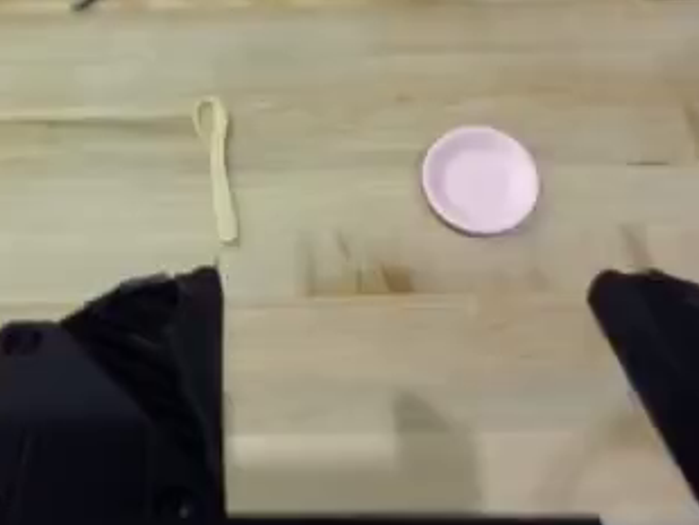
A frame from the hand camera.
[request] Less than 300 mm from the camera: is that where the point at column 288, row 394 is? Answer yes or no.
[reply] No
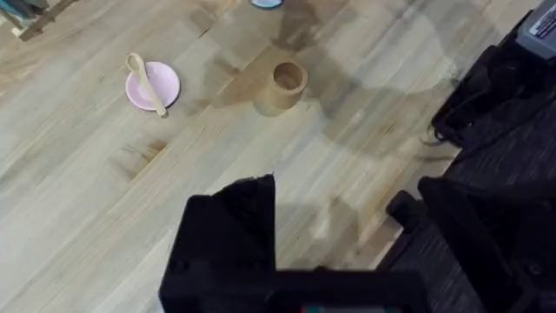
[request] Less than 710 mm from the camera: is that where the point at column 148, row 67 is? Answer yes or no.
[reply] Yes
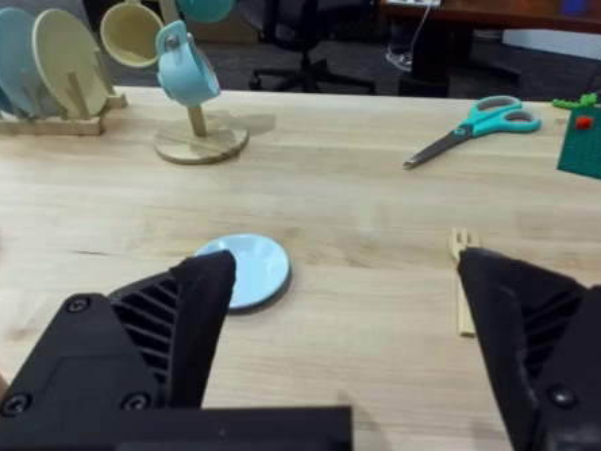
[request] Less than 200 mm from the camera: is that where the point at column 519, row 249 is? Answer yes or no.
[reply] No
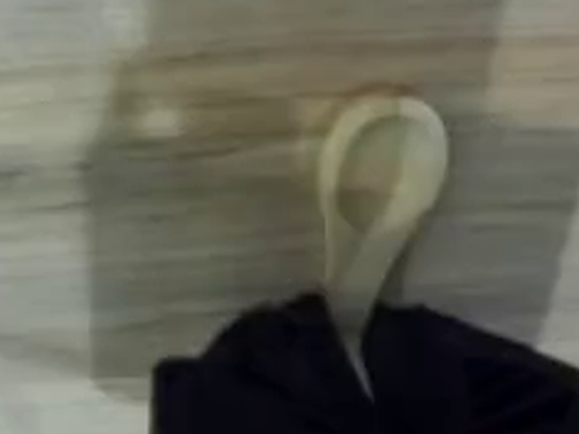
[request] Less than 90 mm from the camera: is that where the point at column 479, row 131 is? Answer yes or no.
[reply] No
